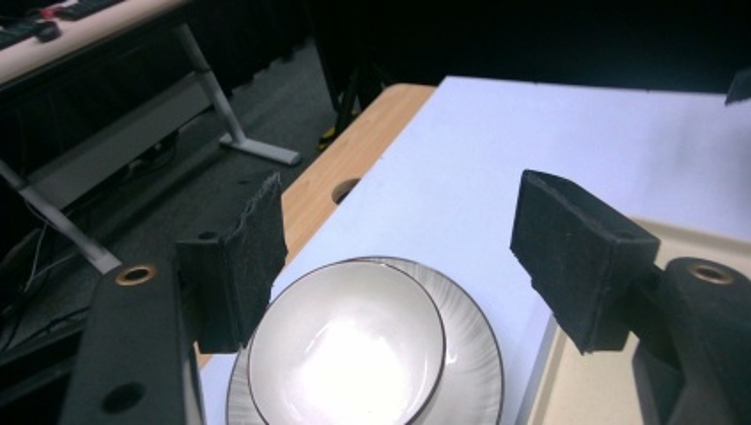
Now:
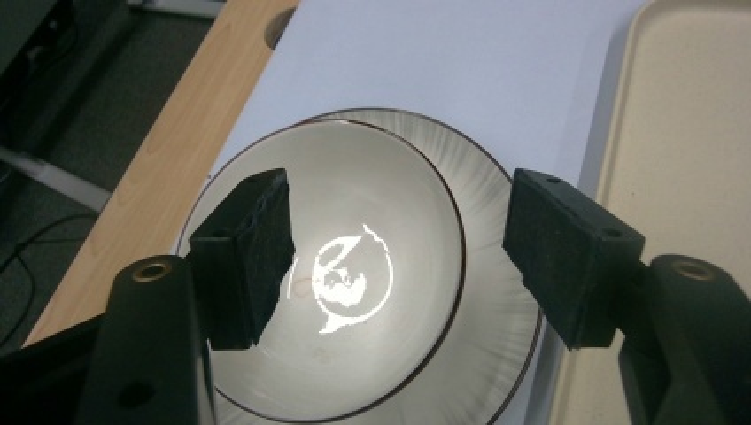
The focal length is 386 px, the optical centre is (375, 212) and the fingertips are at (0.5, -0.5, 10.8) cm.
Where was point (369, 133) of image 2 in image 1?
[393, 273]
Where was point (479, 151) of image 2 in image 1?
[469, 300]
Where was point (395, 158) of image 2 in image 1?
[409, 294]
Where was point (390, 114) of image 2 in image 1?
[413, 265]
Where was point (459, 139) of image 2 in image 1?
[457, 290]
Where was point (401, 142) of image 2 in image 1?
[414, 283]
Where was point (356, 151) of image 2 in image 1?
[385, 285]
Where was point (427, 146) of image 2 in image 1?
[435, 292]
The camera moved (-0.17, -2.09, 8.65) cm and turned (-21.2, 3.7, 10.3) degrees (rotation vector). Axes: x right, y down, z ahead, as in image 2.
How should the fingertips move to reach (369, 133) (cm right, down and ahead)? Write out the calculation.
Match in image 1: (393, 273)
Lens distortion: small
Without the rotation = (393, 273) rotated by (21.2, -3.7, -10.3) degrees = (366, 127)
Shift in y = 127 - 133 = -6 px, too small to triangulate
Estimated depth ≈ 16.0 cm
Right of the camera = (x - centre x) × depth / focal length = (369 - 375) × 16.0 / 386 = -0.2 cm
Down from the camera = (y - centre y) × depth / focal length = (133 - 212) × 16.0 / 386 = -3.3 cm
From the fingertips = (right, down, depth) - fingertips = (-0.2, -3.3, 16.0) - (0.5, -0.5, 10.8) = (-0.7, -2.8, 5.2) cm
Would closing now pinch that exact spot? no
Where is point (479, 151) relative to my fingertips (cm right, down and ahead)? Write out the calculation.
Match in image 1: (469, 300)
Lens distortion: small
Without the rotation = (469, 300) rotated by (21.2, -3.7, -10.3) degrees = (443, 140)
Shift in x = 443 - 479 = -36 px
Pixels from centre = 443 - 375 = 68 px
Depth = (focal length × move right - pixels from centre × move ahead) / shift = (386 × (-0.17) - 68 × 8.65) / (-36) = (-65.62 - 588.2) / (-36) = -653.82 / (-36) = 18.2 cm
Right of the camera = (x - centre x) × depth / focal length = (479 - 375) × 18.2 / 386 = 4.9 cm
Down from the camera = (y - centre y) × depth / focal length = (151 - 212) × 18.2 / 386 = -2.9 cm
From the fingertips = (right, down, depth) - fingertips = (4.9, -2.9, 18.2) - (0.5, -0.5, 10.8) = (4.4, -2.4, 7.4) cm
Would closing now pinch that exact spot? no
